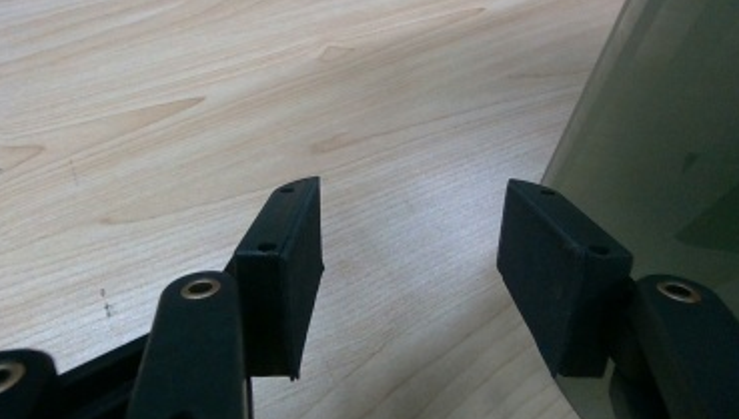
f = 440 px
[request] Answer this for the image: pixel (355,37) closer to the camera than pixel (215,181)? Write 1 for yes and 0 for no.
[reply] 0
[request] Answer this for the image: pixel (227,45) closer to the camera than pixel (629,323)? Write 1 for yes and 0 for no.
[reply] 0
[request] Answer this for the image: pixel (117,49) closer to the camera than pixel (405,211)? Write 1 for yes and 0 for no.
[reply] 0
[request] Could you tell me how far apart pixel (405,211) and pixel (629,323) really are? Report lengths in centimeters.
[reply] 12.0
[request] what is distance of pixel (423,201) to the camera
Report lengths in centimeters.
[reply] 18.9
